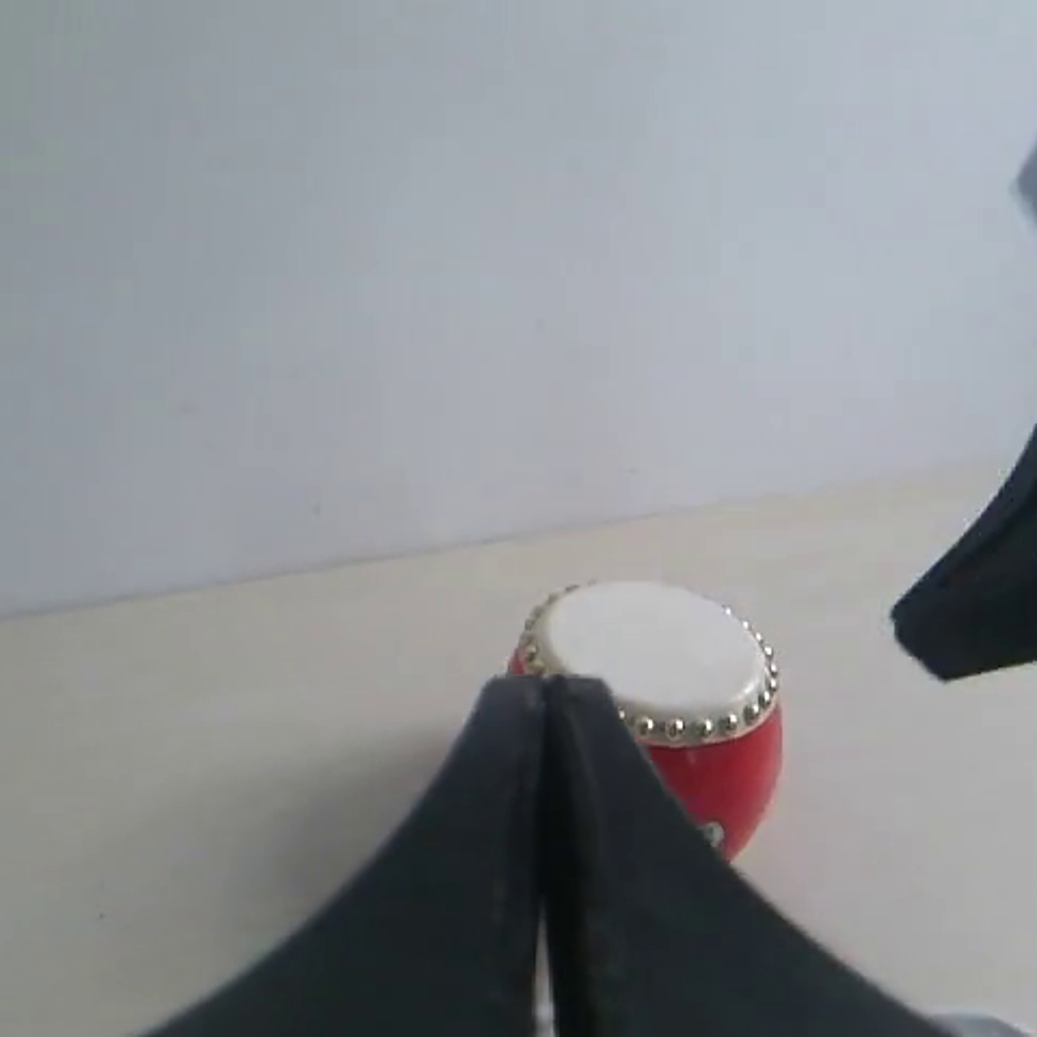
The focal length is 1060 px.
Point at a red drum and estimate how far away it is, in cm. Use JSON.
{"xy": [690, 670], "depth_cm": 46.9}
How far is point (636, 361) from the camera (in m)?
0.772
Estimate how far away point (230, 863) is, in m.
0.490
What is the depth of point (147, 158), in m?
0.567
